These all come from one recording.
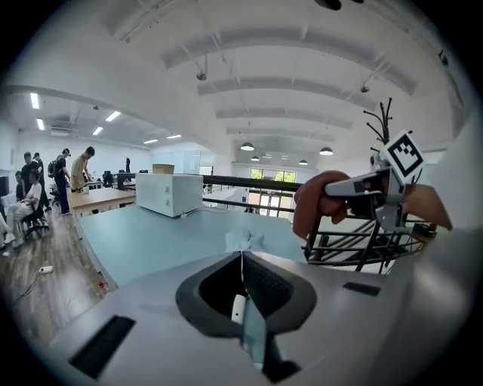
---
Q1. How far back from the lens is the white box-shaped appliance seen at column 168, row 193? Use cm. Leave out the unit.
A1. 58

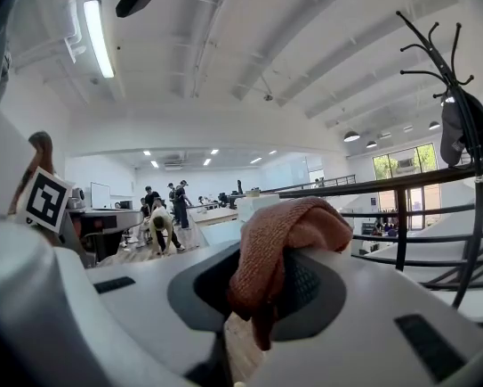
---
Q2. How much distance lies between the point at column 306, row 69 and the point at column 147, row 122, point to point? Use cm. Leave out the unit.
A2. 399

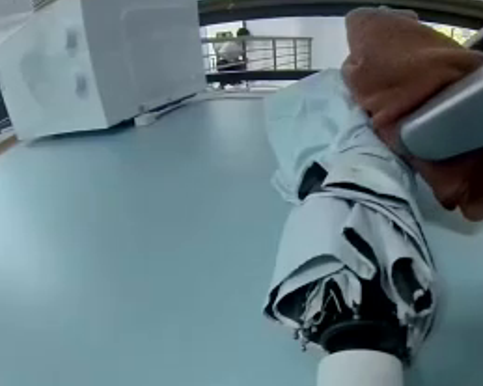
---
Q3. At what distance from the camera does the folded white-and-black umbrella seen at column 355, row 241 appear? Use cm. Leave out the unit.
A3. 10

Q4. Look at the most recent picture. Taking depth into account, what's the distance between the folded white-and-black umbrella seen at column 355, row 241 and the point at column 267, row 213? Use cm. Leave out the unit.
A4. 13

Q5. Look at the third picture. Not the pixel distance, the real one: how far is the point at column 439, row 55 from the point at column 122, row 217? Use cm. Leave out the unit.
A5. 27

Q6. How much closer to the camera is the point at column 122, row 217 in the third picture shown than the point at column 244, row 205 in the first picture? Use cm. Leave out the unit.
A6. 74

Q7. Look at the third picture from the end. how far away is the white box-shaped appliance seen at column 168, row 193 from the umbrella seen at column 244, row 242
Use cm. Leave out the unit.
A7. 51

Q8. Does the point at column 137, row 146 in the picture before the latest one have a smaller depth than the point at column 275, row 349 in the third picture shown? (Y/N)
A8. N

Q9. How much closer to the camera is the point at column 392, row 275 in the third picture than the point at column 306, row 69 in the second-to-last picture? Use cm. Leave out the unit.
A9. 219

